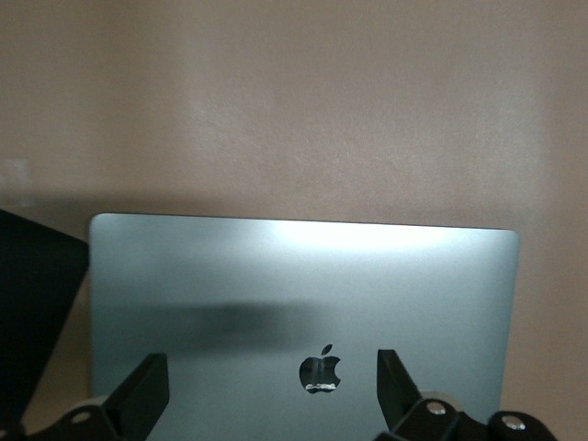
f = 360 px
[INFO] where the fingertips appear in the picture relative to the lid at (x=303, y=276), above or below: below
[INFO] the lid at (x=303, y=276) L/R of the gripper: right
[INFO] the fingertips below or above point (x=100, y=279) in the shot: below
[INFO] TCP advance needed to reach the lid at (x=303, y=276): 8 cm
